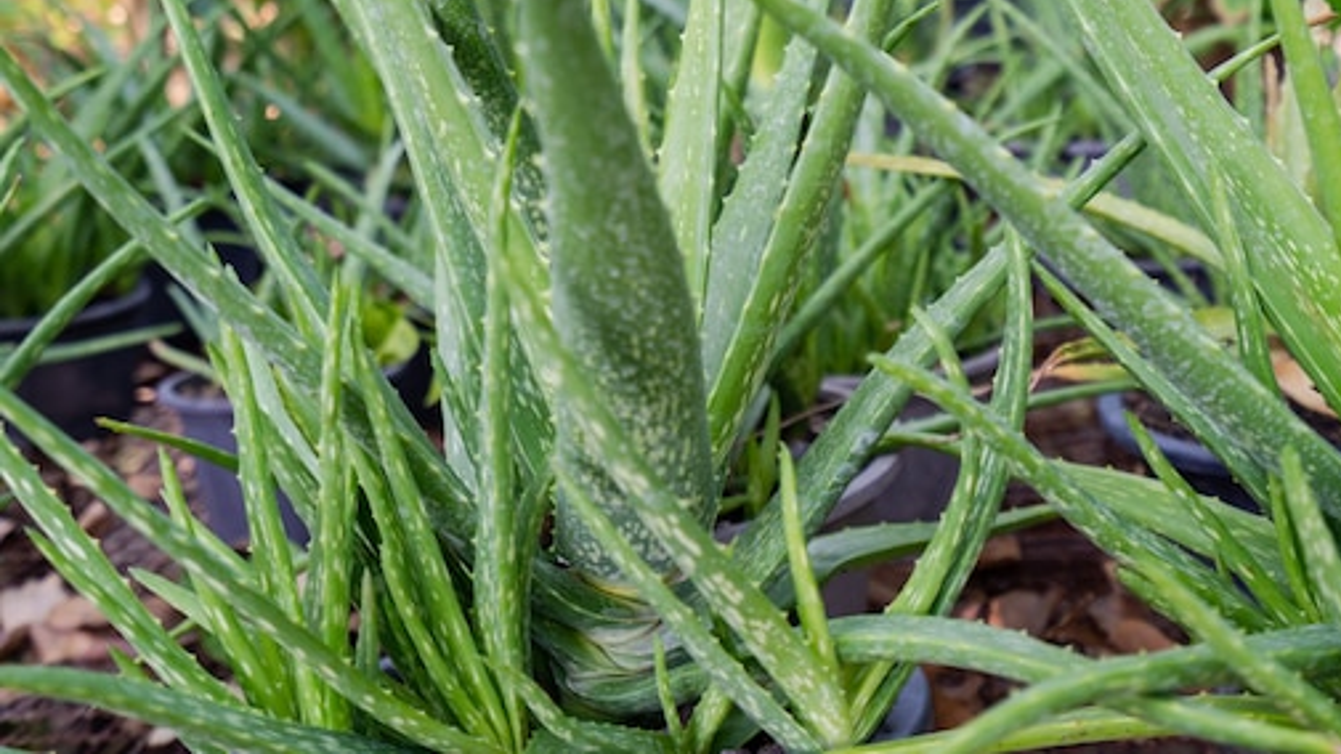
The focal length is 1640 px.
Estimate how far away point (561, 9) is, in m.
0.537
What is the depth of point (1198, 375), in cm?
68.6
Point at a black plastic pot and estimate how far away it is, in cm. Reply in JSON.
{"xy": [1196, 455], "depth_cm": 113.1}
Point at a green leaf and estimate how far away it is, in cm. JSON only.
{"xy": [1321, 110], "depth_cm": 75.1}
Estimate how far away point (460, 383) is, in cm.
84.0
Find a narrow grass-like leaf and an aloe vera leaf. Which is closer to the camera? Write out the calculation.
Narrow grass-like leaf: pixel (500, 484), depth ≈ 69.1 cm
Aloe vera leaf: pixel (354, 9), depth ≈ 76.0 cm
Depths: 69.1 < 76.0
Answer: narrow grass-like leaf
